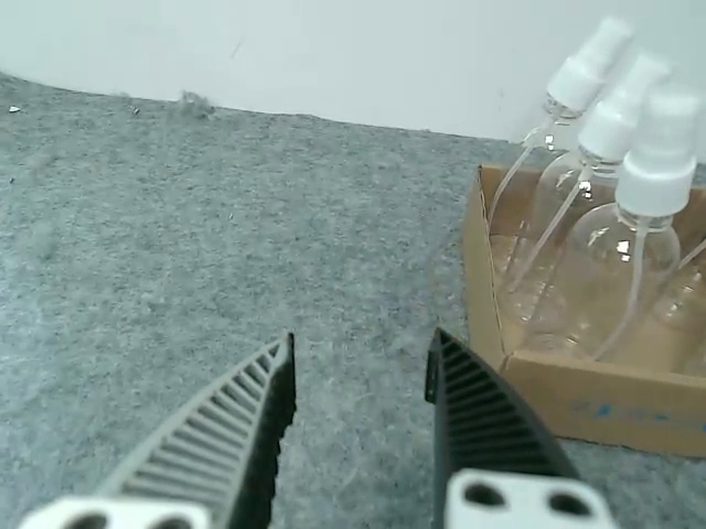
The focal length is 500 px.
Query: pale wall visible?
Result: yes
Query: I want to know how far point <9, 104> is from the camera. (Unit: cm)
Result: It's roughly 49.2 cm from the lens.
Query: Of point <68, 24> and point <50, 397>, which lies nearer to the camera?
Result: Point <50, 397> is closer.
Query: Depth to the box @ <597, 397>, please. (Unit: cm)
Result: Maybe 21.6 cm.
